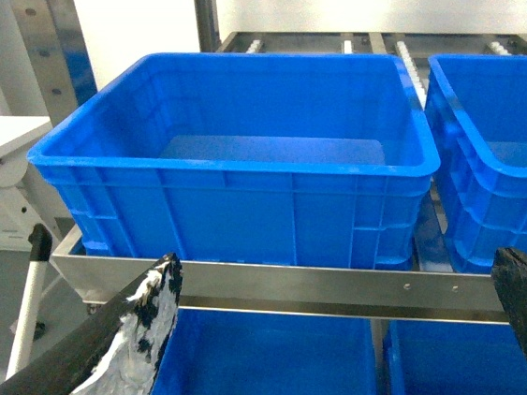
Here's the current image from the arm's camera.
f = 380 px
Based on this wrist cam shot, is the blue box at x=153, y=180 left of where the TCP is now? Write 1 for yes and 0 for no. 1
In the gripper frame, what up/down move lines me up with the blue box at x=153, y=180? down 5.0 inches
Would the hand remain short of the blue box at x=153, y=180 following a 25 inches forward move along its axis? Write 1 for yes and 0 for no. 0
